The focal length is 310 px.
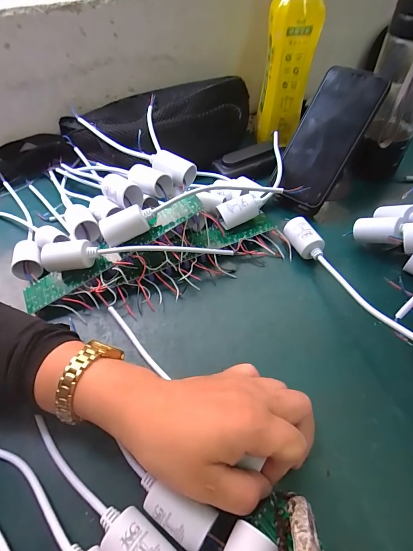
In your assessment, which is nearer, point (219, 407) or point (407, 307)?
point (219, 407)

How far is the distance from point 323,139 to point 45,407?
381mm

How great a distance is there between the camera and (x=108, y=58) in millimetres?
418

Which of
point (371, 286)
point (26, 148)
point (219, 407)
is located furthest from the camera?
point (26, 148)

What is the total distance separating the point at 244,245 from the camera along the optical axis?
0.344m

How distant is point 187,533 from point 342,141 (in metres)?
0.377

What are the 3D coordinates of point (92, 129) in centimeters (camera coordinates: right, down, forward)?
(-14.9, -19.1, 40.1)

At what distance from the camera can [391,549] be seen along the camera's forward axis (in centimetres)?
19.5

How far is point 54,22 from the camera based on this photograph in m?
0.379

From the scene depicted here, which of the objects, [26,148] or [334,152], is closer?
[334,152]

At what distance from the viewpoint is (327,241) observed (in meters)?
0.358

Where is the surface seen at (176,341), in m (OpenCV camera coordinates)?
(-0.029, 0.063, 0.293)

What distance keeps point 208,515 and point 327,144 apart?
365mm

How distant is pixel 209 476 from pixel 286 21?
0.440 m

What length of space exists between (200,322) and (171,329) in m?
0.029

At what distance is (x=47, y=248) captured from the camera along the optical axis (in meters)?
0.298

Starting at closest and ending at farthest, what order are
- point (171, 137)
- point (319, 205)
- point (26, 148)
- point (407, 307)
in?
point (407, 307) < point (319, 205) < point (171, 137) < point (26, 148)

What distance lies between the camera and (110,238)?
29.7 cm

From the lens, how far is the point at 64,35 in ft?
1.274

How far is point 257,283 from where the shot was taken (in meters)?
0.324

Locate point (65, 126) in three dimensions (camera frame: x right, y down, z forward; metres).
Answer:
(-0.195, -0.206, 0.426)

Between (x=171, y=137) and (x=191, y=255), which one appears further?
(x=171, y=137)

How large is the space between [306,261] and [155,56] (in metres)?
0.348
